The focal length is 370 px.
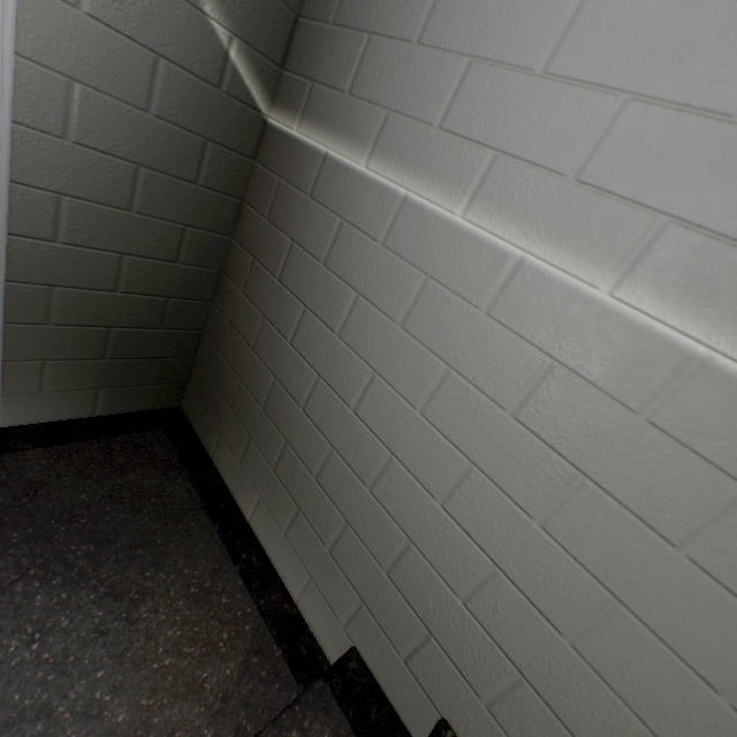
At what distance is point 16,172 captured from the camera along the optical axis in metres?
1.11

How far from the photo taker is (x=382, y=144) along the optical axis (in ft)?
3.64

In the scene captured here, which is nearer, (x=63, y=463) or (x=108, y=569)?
(x=108, y=569)

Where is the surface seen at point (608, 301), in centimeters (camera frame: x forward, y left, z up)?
(76, -50, 14)

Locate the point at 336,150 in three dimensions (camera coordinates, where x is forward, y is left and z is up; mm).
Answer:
(1230, 106, 729)

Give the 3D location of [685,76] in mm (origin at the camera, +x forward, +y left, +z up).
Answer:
(670, -577, 531)

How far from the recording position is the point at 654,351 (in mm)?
715

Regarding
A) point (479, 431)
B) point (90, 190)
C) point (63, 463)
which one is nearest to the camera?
point (479, 431)

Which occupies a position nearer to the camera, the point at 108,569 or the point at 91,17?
the point at 91,17

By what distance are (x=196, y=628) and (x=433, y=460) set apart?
1.02 metres

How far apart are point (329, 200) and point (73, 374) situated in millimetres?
1322

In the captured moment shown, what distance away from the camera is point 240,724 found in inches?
43.6

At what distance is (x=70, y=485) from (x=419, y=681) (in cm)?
146

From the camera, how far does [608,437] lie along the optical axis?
2.52 feet

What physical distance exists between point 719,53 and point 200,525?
201cm

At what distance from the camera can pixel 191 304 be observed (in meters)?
1.74

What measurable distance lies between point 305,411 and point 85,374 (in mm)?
1036

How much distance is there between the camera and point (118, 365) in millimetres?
1685

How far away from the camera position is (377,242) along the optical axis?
1138mm

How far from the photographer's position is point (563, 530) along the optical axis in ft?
2.73

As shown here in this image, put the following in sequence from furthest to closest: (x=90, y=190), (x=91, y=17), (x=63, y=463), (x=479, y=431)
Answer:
(x=63, y=463)
(x=90, y=190)
(x=91, y=17)
(x=479, y=431)

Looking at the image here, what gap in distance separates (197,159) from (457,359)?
1236 mm

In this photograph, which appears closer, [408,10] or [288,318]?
[408,10]
